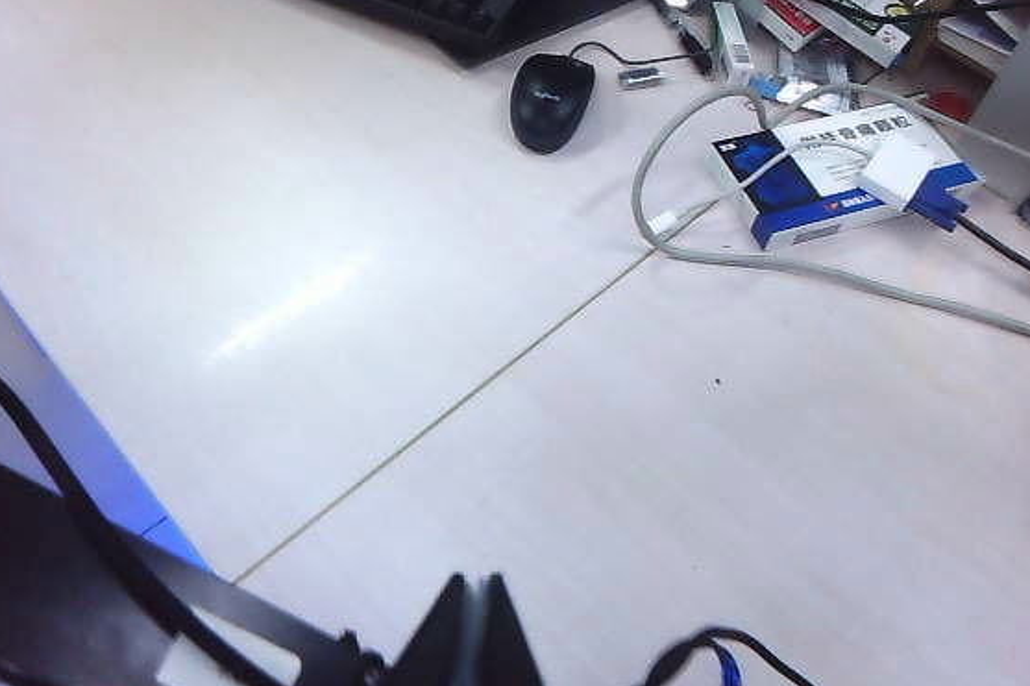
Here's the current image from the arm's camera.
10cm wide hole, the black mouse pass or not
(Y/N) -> Y.
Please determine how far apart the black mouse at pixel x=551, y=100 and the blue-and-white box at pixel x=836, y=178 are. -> Approx. 22.3cm.
